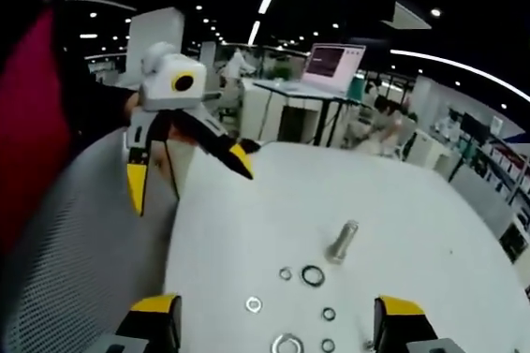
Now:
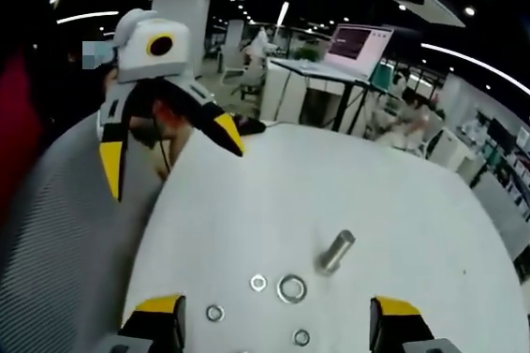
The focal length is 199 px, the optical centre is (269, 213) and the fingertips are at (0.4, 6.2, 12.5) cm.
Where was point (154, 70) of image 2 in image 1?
[176, 103]
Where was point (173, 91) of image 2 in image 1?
[191, 122]
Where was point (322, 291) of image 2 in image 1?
[337, 276]
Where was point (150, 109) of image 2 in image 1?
[167, 134]
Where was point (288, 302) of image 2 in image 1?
[312, 287]
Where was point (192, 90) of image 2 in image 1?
[208, 122]
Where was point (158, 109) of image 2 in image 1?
[172, 134]
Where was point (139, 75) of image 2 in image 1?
[162, 106]
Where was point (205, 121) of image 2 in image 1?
[221, 150]
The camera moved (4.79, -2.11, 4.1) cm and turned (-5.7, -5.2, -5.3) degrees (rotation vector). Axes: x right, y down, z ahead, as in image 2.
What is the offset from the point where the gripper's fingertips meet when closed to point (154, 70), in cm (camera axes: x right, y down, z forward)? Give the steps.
Same point in image 1: (176, 103)
Lens distortion: too large to triangulate
Depth by eye ~ 13.8 cm
Right of the camera ~ -11.6 cm
Down from the camera ~ -14.5 cm
From the fingertips = (right, down, depth) - fingertips = (-11.6, -14.5, 13.8) - (0.4, 6.2, 12.5) = (-12.0, -20.7, 1.3) cm
Between the fingers? no
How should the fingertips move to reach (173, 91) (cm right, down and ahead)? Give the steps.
Same point in image 1: (191, 122)
Lens distortion: too large to triangulate
Depth by eye ~ 16.6 cm
Right of the camera ~ -10.2 cm
Down from the camera ~ -13.1 cm
From the fingertips = (right, down, depth) - fingertips = (-10.2, -13.1, 16.6) - (0.4, 6.2, 12.5) = (-10.6, -19.3, 4.1) cm
Between the fingers? no
